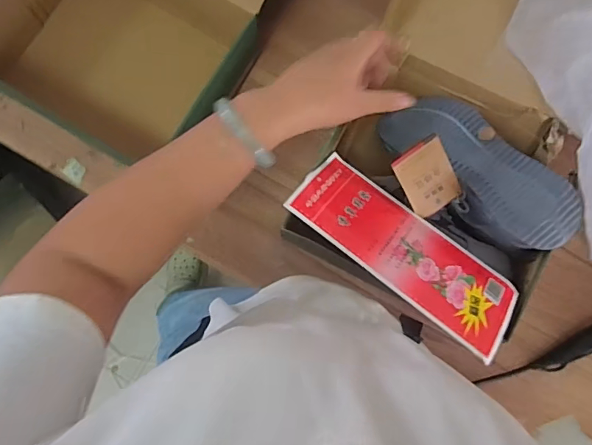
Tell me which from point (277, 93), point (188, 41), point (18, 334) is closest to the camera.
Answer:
point (18, 334)

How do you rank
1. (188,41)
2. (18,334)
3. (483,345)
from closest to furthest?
(18,334) → (483,345) → (188,41)

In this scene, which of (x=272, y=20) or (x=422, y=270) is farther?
(x=272, y=20)

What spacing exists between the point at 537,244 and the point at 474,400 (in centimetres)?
35.7

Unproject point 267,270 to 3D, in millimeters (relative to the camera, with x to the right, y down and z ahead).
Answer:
(-43, 72, 698)

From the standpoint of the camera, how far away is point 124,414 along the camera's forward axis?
0.766 ft

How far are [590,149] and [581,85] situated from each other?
2.88 inches

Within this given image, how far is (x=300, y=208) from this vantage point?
0.56 meters

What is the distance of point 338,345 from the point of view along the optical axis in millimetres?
302

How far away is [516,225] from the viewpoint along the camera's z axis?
0.57 m

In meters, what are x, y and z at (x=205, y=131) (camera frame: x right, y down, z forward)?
(-0.071, -0.072, 0.365)

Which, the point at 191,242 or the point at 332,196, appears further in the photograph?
the point at 191,242

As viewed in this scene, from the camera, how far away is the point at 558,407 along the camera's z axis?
69.9cm

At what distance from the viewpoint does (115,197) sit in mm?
347

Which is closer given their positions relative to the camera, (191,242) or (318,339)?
(318,339)

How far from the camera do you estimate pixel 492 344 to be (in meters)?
0.54

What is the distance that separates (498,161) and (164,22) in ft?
1.81

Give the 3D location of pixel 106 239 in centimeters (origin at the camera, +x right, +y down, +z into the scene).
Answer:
(-14.0, 1.2, 34.2)

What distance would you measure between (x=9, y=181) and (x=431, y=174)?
112.2 centimetres

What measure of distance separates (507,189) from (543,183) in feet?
0.14

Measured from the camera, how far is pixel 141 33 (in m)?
0.74

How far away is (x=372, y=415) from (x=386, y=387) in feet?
0.09

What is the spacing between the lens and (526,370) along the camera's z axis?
0.69 meters
